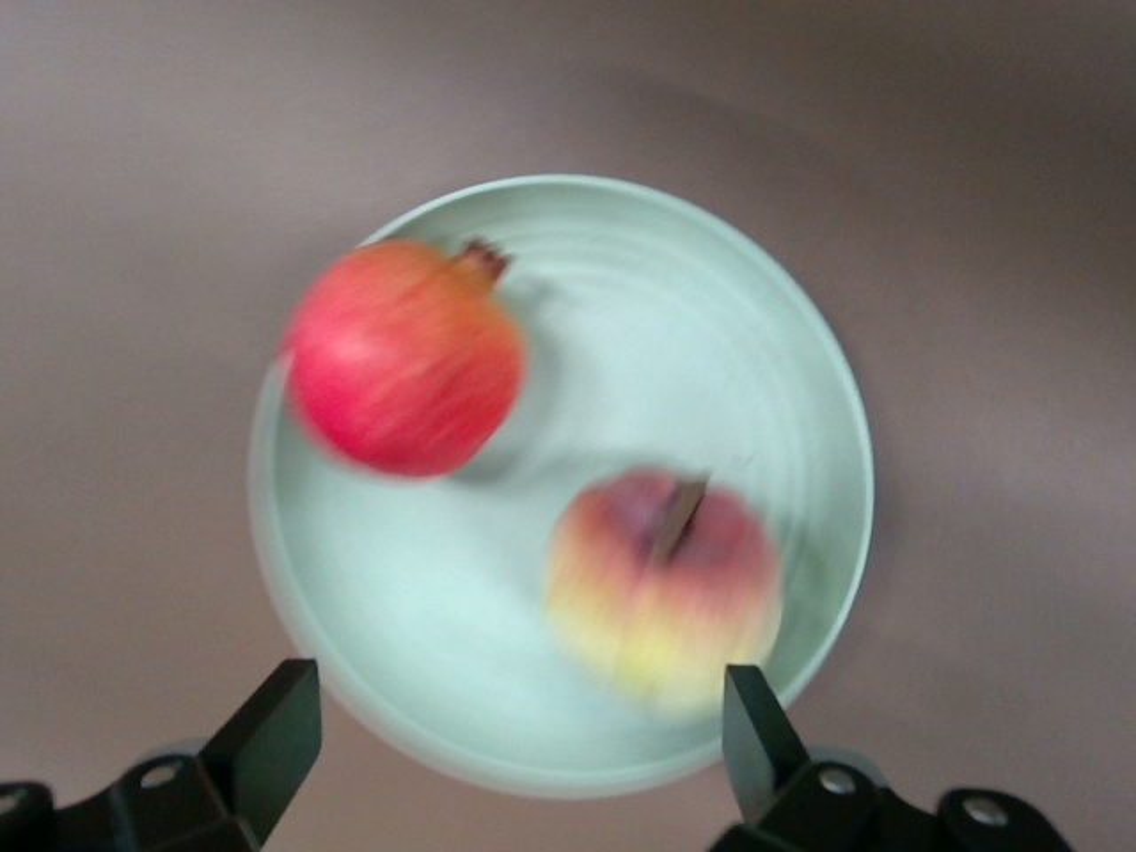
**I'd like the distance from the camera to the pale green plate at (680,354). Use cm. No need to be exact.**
26cm.

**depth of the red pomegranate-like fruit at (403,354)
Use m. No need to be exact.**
0.20m.

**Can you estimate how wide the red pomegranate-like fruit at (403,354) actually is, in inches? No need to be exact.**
3in.

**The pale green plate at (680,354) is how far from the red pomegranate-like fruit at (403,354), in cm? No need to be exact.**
11cm.

